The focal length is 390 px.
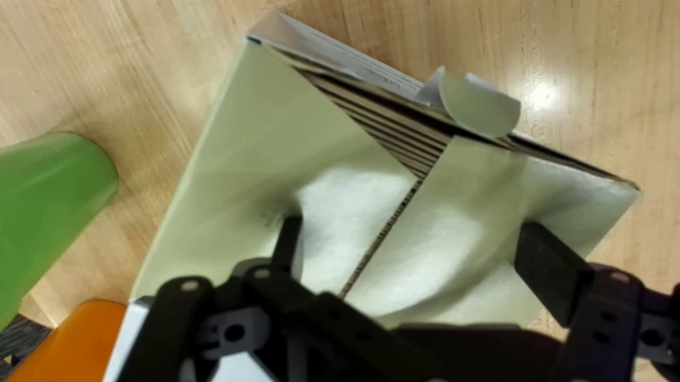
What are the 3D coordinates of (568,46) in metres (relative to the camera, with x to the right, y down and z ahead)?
(0.161, -0.102, 0.276)

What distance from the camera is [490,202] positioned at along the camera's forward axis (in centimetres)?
15.0

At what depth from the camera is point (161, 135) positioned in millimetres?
282

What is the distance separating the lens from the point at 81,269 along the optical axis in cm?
32.2

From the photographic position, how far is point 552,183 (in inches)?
5.77

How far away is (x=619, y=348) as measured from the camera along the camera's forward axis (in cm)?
8.0

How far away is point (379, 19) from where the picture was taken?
10.28 inches

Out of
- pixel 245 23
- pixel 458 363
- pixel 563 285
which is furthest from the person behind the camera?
pixel 245 23

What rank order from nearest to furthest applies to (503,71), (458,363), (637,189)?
(458,363) < (637,189) < (503,71)

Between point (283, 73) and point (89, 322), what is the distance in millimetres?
295

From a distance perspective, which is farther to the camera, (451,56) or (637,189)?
(451,56)

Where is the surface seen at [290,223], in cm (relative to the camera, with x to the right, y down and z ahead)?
(-1.9, 1.2, 14.7)

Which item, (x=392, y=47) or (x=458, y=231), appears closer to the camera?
(x=458, y=231)

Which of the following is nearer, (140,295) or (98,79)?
(140,295)

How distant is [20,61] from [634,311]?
34.4 centimetres

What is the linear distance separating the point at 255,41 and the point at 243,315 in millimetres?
84

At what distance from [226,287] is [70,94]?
0.236m

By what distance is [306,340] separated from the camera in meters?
0.090

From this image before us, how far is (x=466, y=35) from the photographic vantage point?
0.881 feet

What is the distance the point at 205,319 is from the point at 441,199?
0.310 ft

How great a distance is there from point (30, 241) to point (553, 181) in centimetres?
23.7

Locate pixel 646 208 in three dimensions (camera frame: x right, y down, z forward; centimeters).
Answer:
(26.2, 1.5, 33.4)

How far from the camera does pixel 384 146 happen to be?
0.462ft
